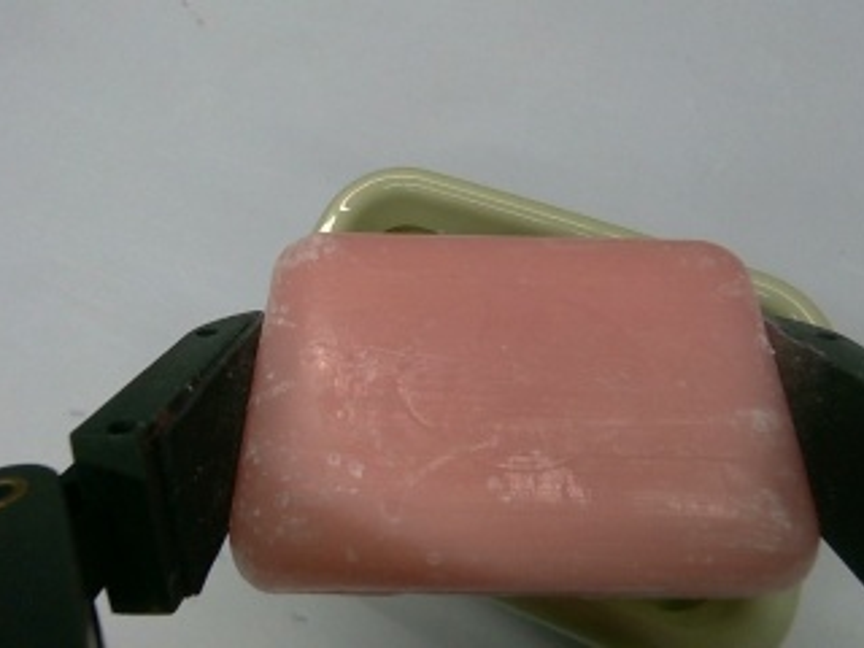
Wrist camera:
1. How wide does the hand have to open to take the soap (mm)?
About 49 mm.
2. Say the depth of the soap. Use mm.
About 74 mm.
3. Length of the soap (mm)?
About 72 mm.
